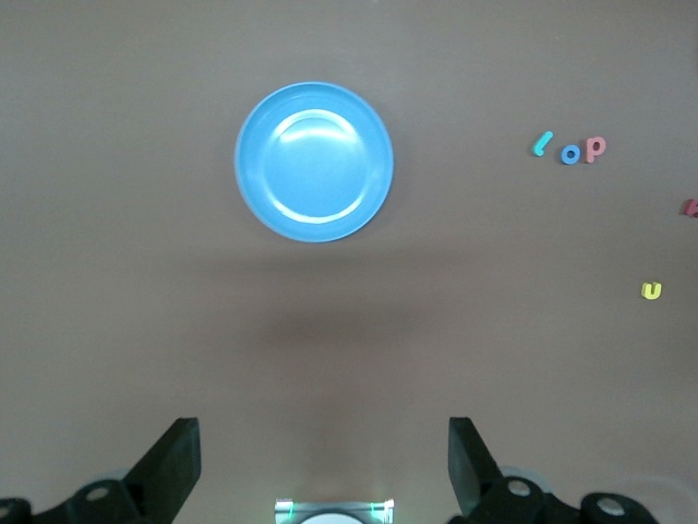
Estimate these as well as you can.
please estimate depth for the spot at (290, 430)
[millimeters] It's 650 mm away.
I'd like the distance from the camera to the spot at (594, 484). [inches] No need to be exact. Depth: 27 in.
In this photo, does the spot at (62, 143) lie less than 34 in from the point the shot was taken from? Yes.
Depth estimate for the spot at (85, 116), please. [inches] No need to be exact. It's roughly 21 in from the lens.
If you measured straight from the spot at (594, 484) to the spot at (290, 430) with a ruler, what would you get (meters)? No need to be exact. Approximately 0.51 m.
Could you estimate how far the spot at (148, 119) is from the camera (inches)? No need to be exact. Somewhere near 21 in.
